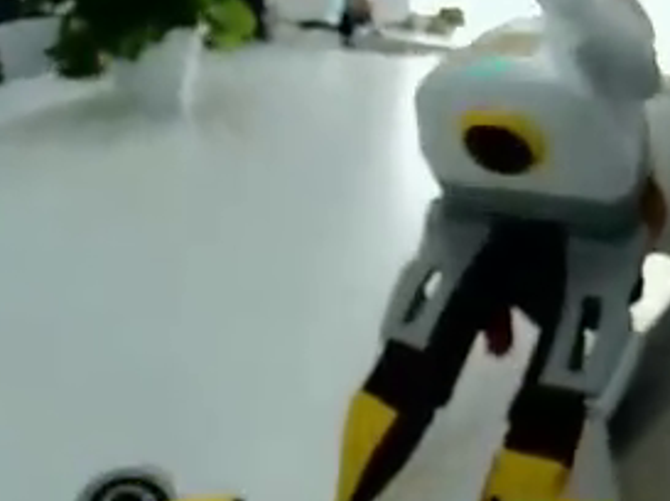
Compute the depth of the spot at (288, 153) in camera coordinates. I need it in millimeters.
588 millimeters
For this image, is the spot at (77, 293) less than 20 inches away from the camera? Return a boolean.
True
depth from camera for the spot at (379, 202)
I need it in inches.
18.5 inches
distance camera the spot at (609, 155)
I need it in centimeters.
13.7 centimeters
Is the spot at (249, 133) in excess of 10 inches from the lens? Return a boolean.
True
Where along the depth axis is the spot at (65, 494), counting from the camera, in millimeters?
172 millimeters
